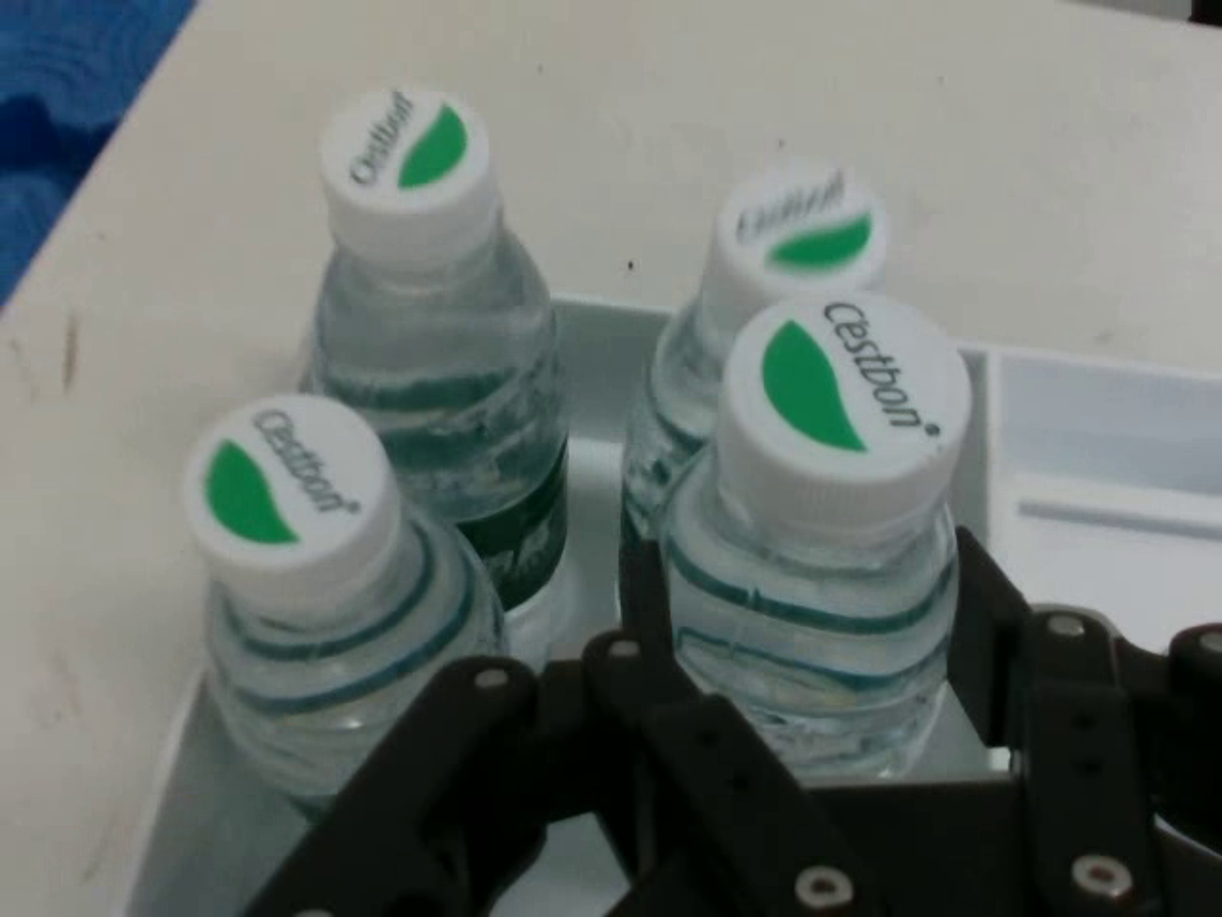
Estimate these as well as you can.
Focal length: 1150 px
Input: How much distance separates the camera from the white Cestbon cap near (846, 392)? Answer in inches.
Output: 6.2 in
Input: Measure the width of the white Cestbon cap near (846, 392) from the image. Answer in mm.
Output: 32 mm
